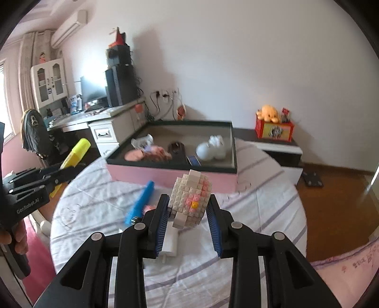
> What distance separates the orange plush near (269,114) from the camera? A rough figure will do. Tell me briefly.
The camera sees the orange plush near (269,114) at a depth of 38 in.
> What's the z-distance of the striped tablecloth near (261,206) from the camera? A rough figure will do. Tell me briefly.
The striped tablecloth near (261,206) sits 9 in from the camera.
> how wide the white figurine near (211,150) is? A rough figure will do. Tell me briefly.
Measured across, the white figurine near (211,150) comes to 3 in.
